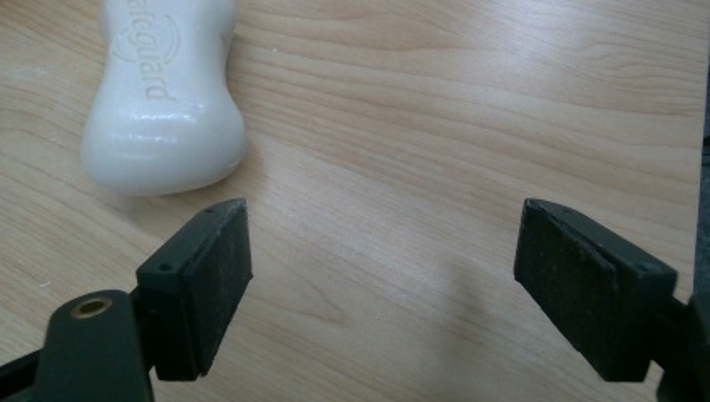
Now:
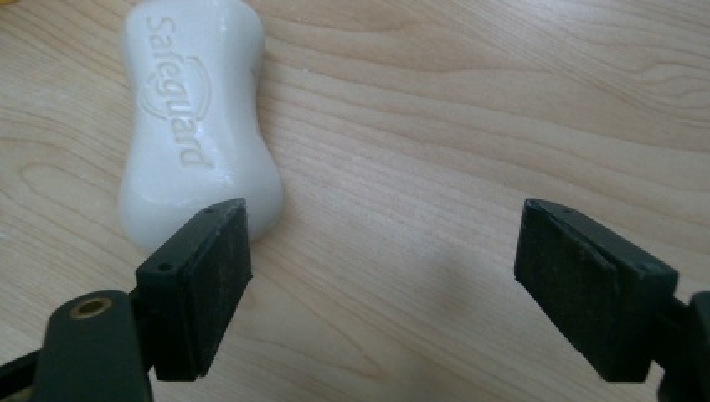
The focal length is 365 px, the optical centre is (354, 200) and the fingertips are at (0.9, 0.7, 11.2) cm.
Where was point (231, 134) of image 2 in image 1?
[196, 76]
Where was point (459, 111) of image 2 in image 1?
[418, 81]
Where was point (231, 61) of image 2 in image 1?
[202, 21]
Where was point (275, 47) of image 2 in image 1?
[247, 32]
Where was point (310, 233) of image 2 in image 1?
[275, 186]
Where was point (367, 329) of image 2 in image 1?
[330, 274]
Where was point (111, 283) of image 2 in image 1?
[68, 236]
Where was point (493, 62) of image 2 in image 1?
[446, 43]
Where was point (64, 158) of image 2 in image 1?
[35, 123]
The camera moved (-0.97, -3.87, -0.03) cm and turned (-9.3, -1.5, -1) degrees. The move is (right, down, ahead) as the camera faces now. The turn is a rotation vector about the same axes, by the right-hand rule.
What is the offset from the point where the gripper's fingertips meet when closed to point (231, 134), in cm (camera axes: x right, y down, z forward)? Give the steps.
Same point in image 1: (196, 76)
Lens distortion: small
Without the rotation = (196, 76) rotated by (9.3, 1.5, 1) degrees = (199, 4)
Disparity in y = 4 - 134 = -130 px
Pixels from centre = 4 - 200 = -196 px
Depth = (focal length * move down - pixels from centre * move ahead) / disparity = (365 * (-3.87) - (-196) * (-0.03)) / (-130) = (-1412.55 - 5.88) / (-130) = -1418.43 / (-130) = 10.9 cm
Right of the camera = (x - centre x) * depth / focal length = (231 - 354) * 10.9 / 365 = -3.7 cm
Down from the camera = (y - centre y) * depth / focal length = (134 - 200) * 10.9 / 365 = -2.0 cm
Offset = (right, down, depth) - fingertips = (-3.7, -2.0, 10.9) - (0.9, 0.7, 11.2) = (-4.6, -2.7, -0.3) cm
Between the fingers? no
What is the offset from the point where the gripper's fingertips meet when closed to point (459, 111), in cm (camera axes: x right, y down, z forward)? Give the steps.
Same point in image 1: (418, 81)
Lens distortion: small
Without the rotation = (418, 81) rotated by (9.3, 1.5, 1) degrees = (436, 12)
Disparity in y = 12 - 111 = -99 px
Pixels from centre = 12 - 200 = -188 px
Depth = (focal length * move down - pixels from centre * move ahead) / disparity = (365 * (-3.87) - (-188) * (-0.03)) / (-99) = (-1412.55 - 5.64) / (-99) = -1418.19 / (-99) = 14.3 cm
Right of the camera = (x - centre x) * depth / focal length = (459 - 354) * 14.3 / 365 = 4.1 cm
Down from the camera = (y - centre y) * depth / focal length = (111 - 200) * 14.3 / 365 = -3.5 cm
Offset = (right, down, depth) - fingertips = (4.1, -3.5, 14.3) - (0.9, 0.7, 11.2) = (3.2, -4.2, 3.1) cm
Between the fingers? no
